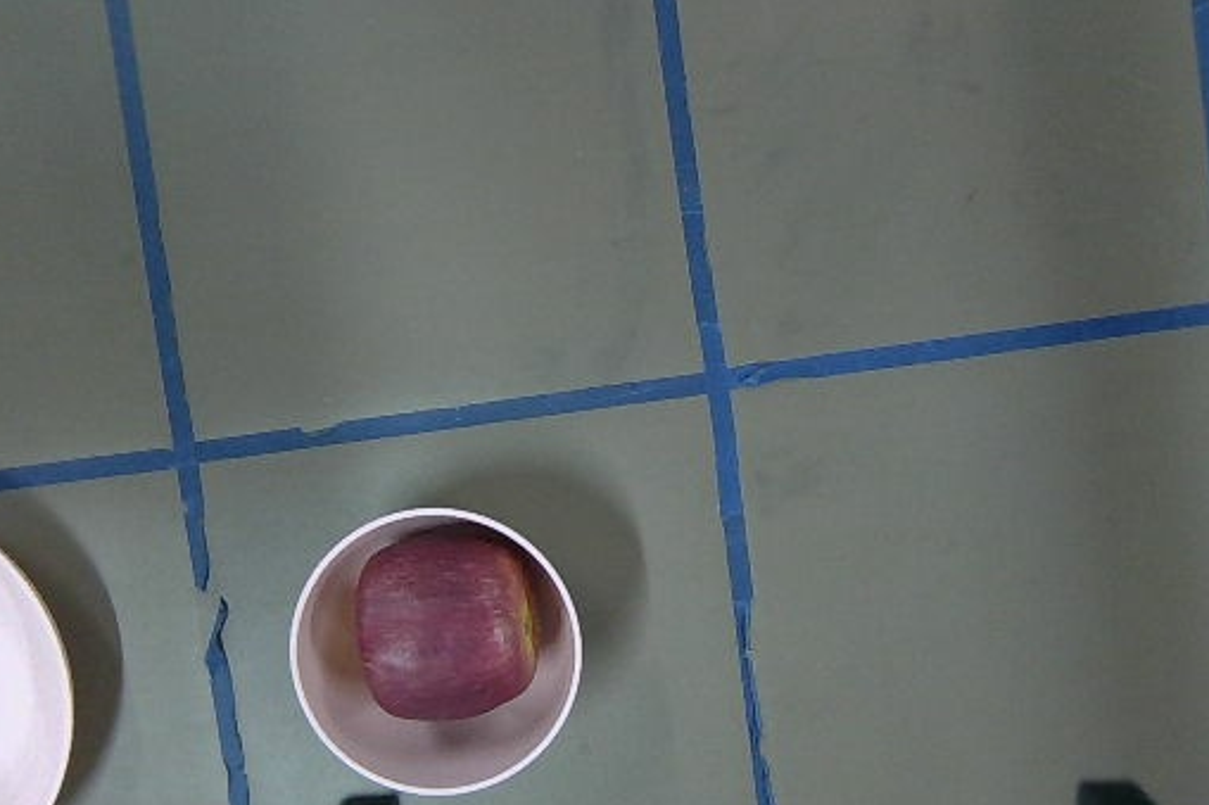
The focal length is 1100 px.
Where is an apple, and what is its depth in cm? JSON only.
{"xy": [447, 625], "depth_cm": 46.2}
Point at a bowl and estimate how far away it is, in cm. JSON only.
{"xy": [438, 758], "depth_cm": 48.9}
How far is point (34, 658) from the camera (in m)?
0.505
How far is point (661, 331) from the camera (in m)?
0.501
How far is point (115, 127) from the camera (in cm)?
49.1
